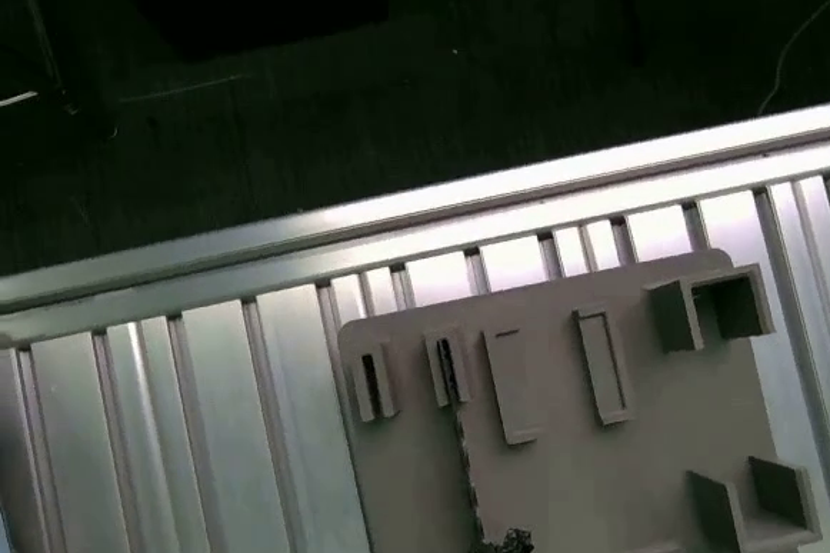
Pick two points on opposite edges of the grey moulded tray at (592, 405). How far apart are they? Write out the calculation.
Real span ≈ 21.0 cm
Edges: (367, 525), (772, 444)
Span in the image = √((772 - 367)² + (525 - 444)²) = 413 px
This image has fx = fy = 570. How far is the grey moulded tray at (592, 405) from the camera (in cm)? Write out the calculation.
Depth = focal length × real span / span in the image = 570 × 21.0 / 413 = 29.0 cm
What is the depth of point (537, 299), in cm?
28.9
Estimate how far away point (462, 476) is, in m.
0.285
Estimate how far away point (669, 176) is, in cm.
30.3
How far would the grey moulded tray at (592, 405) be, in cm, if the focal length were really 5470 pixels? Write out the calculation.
Depth = focal length × real span / span in the image = 5470 × 21.0 / 413 = 278.1 cm
